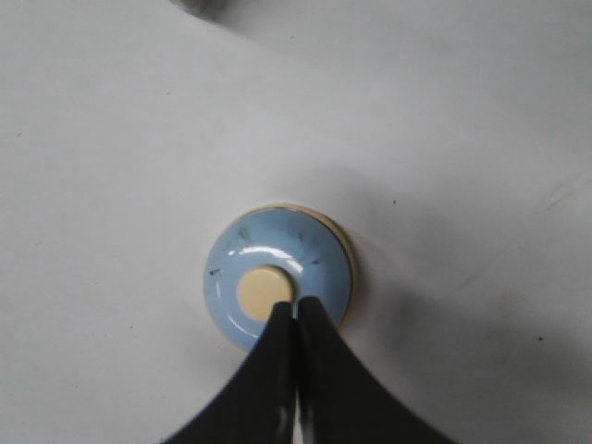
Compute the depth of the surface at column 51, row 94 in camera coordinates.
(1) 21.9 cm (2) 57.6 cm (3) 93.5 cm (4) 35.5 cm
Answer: (1) 21.9 cm
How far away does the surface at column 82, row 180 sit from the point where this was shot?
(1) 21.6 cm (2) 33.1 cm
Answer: (1) 21.6 cm
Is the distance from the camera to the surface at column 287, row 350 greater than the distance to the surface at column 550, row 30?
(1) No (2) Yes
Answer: (1) No
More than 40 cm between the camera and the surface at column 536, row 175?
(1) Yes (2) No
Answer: (2) No
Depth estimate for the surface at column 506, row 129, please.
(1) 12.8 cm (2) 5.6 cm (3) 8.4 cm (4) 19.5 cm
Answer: (4) 19.5 cm
